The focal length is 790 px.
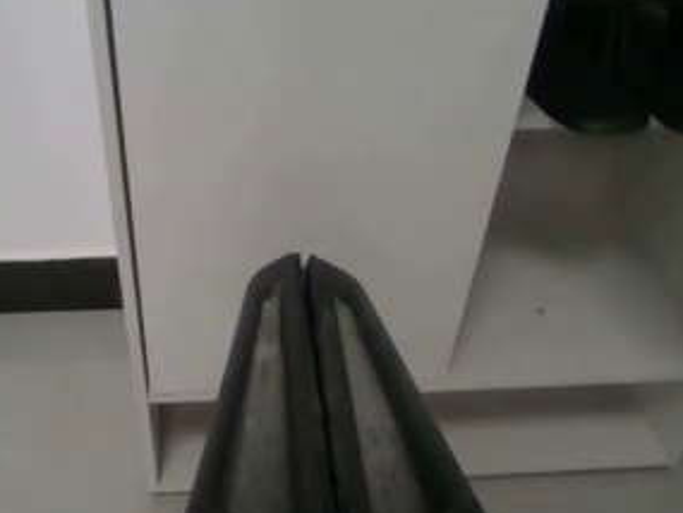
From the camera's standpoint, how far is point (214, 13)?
1.398 ft

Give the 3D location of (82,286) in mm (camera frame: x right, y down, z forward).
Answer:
(-293, 33, 862)

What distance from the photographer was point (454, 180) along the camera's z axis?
53.6 centimetres

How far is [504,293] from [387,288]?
230 millimetres

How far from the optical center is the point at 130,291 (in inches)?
20.78

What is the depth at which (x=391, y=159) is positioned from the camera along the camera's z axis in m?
0.51

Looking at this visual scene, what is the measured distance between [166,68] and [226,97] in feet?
0.13

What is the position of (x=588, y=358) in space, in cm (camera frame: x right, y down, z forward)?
(21.6, 9.1, 72.4)

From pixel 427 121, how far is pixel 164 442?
40.7cm

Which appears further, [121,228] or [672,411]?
[672,411]

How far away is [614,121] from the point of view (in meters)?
0.59

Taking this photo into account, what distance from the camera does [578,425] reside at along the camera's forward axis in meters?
0.82

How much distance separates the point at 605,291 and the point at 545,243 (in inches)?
3.15

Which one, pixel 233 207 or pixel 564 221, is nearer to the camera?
pixel 233 207

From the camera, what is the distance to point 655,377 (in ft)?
2.35

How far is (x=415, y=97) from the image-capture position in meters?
0.49

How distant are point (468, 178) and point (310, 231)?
0.11 meters

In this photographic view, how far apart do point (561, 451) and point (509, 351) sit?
0.496 ft

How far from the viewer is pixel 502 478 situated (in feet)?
2.58

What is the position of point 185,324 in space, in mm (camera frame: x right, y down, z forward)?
(-114, 49, 561)
